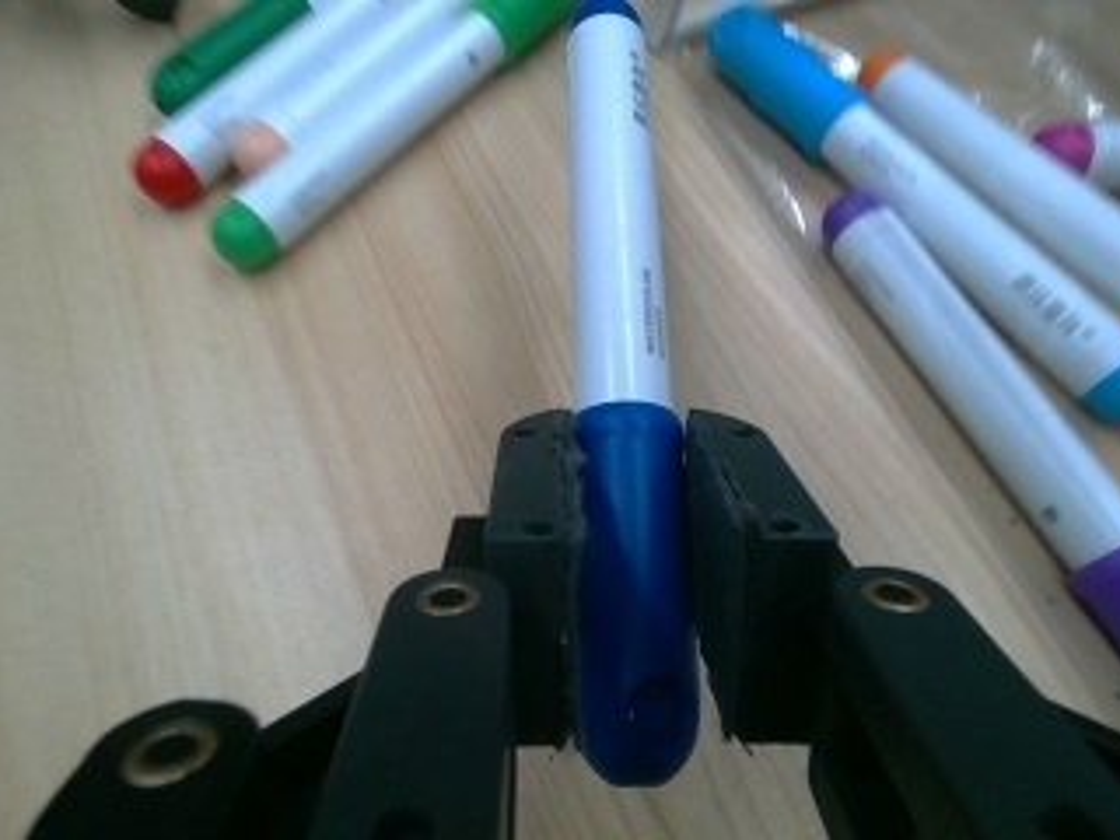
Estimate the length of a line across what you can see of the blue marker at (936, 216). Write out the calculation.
Physical size ≈ 1.5 cm
Edges: (918, 237), (965, 185)
Size in pixels = √((965 − 918)² + (237 − 185)²) = 70 px
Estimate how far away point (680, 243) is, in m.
0.18
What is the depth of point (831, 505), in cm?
14.7
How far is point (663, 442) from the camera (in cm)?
9.9
